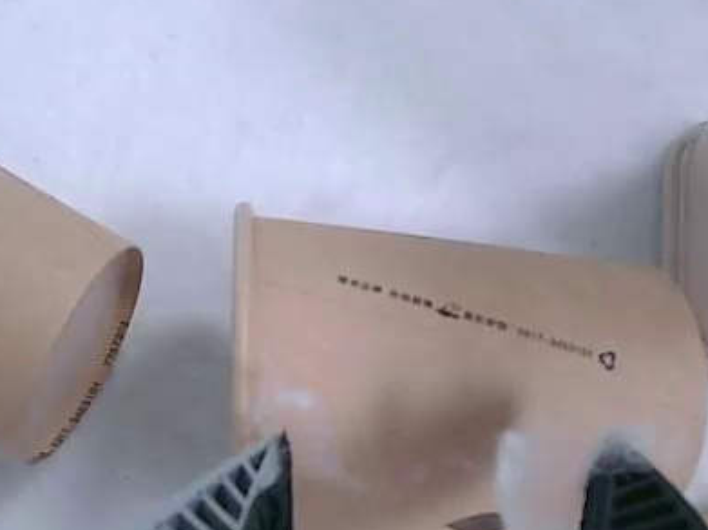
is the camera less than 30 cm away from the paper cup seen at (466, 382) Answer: Yes
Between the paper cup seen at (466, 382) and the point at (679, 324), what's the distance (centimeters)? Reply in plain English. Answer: The distance is about 4.4 cm.
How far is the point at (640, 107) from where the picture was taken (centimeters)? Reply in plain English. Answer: Roughly 22.5 cm.
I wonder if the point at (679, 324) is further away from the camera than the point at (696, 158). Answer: No
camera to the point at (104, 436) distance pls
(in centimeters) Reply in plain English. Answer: The depth is 19.6 cm.
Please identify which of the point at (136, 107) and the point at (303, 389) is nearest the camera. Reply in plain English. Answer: It's the point at (303, 389).
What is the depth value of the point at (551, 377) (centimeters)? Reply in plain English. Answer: It's about 13.8 cm away.
